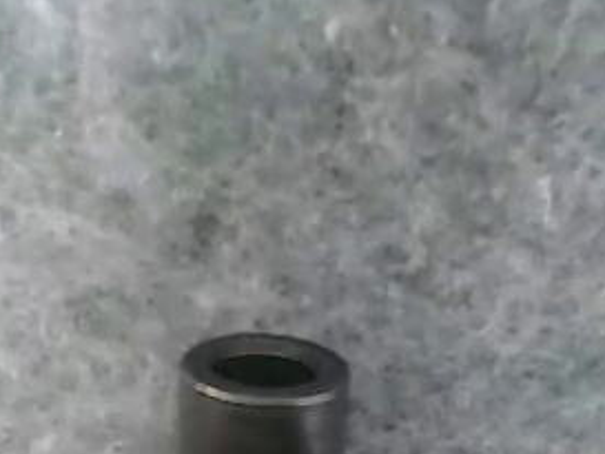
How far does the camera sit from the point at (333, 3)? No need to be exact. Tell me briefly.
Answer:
Close to 11cm.
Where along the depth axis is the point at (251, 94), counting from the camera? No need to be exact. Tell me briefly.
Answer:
12cm, roughly.
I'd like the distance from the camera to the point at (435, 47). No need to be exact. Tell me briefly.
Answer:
Roughly 11cm from the viewpoint.
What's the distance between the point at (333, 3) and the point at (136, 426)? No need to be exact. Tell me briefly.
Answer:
About 6cm.
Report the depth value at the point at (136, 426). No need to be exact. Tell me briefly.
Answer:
The camera is 12cm from the point at (136, 426).
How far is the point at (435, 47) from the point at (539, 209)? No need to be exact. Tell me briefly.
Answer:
About 2cm apart.
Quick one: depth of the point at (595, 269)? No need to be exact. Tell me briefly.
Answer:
Close to 12cm.
